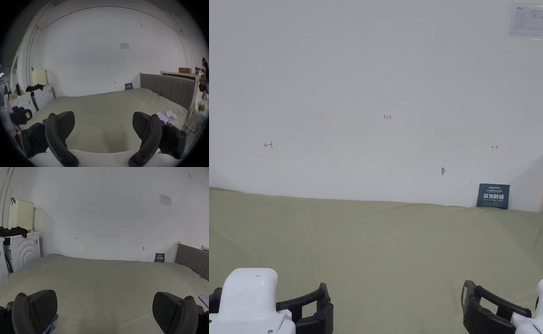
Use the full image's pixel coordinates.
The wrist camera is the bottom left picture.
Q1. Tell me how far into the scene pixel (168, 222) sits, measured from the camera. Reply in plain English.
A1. The distance from the camera to pixel (168, 222) is 3.9 feet.

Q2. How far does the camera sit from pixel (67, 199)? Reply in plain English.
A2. In this image, the depth of pixel (67, 199) is roughly 3.9 feet.

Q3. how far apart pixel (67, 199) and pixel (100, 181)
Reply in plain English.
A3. The vector from pixel (67, 199) to pixel (100, 181) has a length of 1.8 feet.

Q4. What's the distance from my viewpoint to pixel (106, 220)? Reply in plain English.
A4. In this image, the depth of pixel (106, 220) is roughly 4.0 feet.

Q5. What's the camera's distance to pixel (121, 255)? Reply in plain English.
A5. Pixel (121, 255) lies at roughly 4.3 feet from the camera.

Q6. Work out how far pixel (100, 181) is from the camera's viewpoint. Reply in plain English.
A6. The camera is separated from pixel (100, 181) by 3.6 feet.

